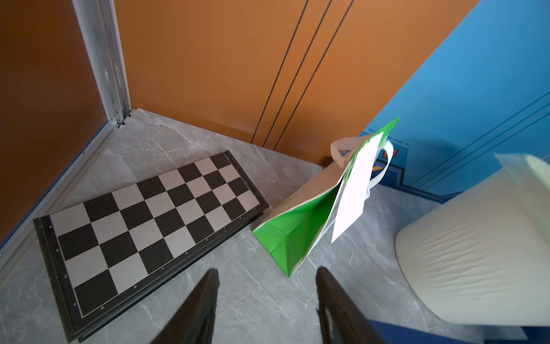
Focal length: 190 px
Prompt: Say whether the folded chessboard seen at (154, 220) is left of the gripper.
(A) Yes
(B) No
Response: A

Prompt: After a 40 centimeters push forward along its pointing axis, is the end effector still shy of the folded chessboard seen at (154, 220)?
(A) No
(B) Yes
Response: A

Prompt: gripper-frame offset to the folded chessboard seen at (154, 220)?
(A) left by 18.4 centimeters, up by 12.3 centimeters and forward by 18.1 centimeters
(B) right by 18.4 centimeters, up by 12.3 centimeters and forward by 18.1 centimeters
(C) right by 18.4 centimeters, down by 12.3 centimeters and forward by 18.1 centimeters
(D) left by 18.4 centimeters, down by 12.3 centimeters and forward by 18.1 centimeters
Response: D

